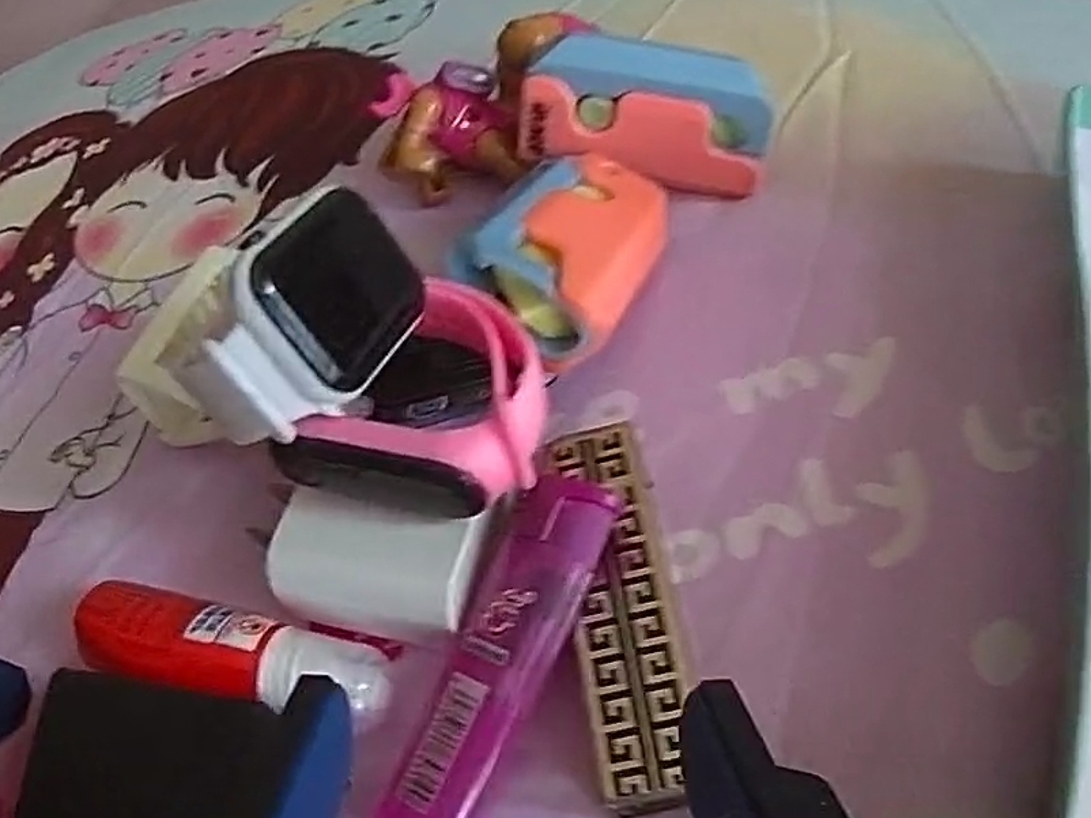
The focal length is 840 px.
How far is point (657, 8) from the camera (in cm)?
29.6
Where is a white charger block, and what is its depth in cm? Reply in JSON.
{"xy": [343, 564], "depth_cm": 16.2}
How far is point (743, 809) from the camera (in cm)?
8.6
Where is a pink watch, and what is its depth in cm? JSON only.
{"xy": [449, 471], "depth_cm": 14.8}
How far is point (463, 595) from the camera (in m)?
0.158
